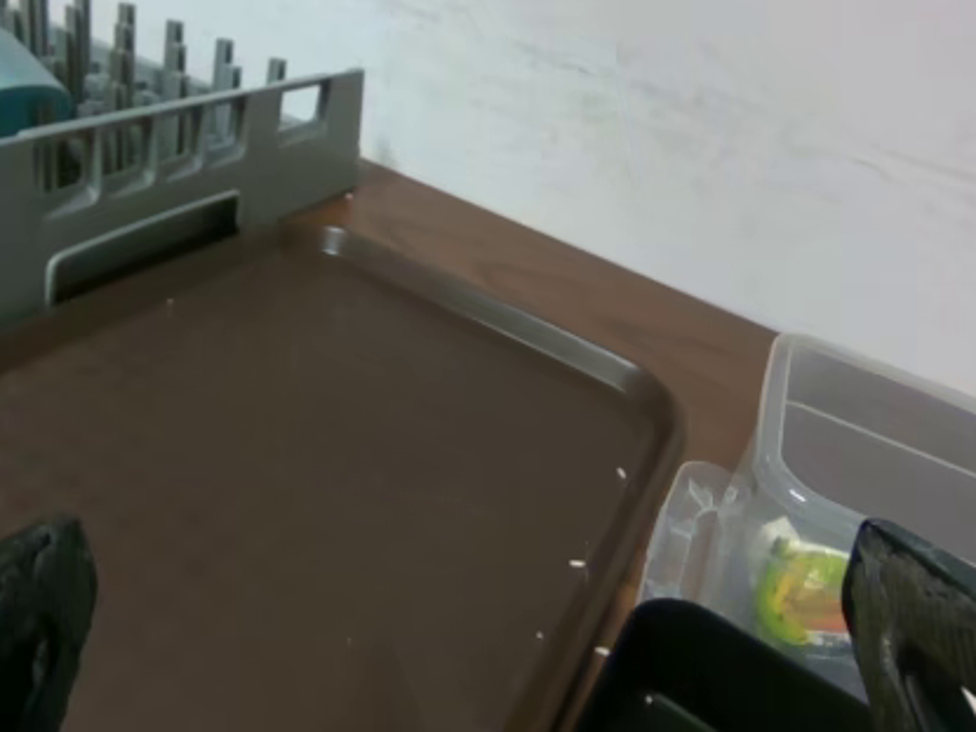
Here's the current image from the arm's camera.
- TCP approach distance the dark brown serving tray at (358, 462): 224 millimeters
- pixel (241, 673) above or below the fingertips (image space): below
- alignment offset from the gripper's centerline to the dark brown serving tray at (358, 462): left by 48 millimeters, then down by 145 millimeters
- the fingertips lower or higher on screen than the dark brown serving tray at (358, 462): lower
